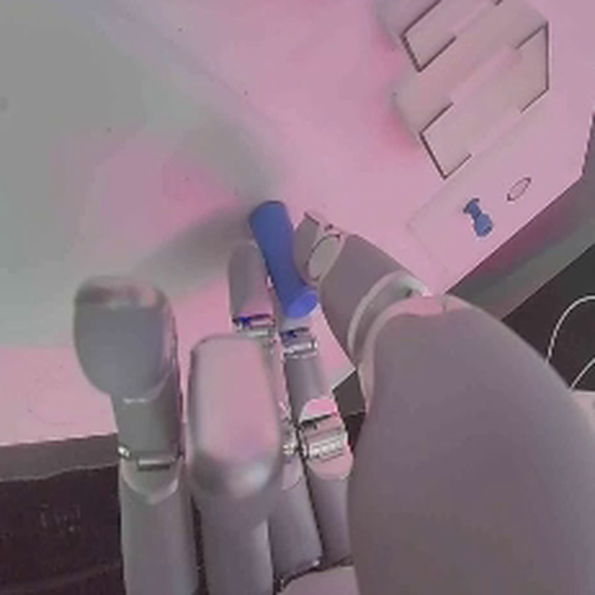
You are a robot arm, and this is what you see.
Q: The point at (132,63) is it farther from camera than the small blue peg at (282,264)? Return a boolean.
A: false
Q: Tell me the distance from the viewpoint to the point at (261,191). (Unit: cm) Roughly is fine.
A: 15 centimeters
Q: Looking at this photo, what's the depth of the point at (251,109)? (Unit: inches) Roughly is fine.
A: 5 inches
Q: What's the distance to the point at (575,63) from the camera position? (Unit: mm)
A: 145 millimeters
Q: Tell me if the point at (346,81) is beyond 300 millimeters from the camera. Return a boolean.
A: false
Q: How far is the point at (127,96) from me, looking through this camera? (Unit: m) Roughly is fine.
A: 0.10 meters
